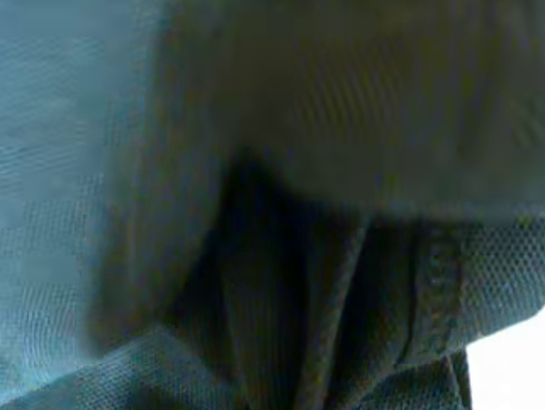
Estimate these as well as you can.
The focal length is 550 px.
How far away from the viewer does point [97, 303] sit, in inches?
It's 5.1 in away.

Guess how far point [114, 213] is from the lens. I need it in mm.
That's 124 mm.

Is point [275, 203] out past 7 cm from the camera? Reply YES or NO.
YES

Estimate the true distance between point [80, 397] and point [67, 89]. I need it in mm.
Roughly 79 mm.

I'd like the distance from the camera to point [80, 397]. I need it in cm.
Roughly 14.4 cm from the viewpoint.

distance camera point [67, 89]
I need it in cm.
I'd estimate 12.1 cm.

